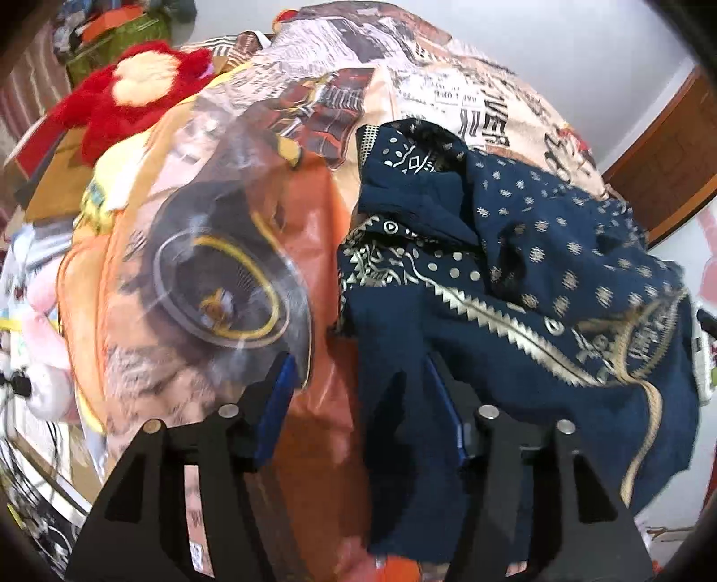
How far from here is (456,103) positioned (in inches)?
11.96

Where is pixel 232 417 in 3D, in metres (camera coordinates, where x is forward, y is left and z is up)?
(0.070, 0.038, -0.039)

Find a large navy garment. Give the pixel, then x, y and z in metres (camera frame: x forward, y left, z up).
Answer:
(515, 268), at (0.168, -0.107, 0.014)

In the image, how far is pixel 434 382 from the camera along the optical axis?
0.316ft

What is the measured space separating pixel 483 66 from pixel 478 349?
70.4cm

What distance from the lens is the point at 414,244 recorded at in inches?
8.94

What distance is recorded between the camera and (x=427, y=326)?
0.510 ft

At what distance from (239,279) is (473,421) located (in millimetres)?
161

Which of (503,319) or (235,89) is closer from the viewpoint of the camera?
(503,319)

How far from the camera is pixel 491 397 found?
12.9cm

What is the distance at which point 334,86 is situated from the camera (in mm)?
292

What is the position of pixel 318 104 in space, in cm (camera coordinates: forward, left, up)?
(26.6, 4.8, 21.4)

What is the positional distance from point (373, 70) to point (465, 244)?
0.296 metres

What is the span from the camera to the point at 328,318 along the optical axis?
0.206m

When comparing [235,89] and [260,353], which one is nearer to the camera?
[260,353]

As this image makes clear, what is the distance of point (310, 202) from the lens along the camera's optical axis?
214mm

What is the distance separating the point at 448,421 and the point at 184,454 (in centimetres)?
8.2

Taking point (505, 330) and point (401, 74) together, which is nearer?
point (505, 330)

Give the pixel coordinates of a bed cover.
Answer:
(448,90)

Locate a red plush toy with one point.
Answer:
(134, 90)
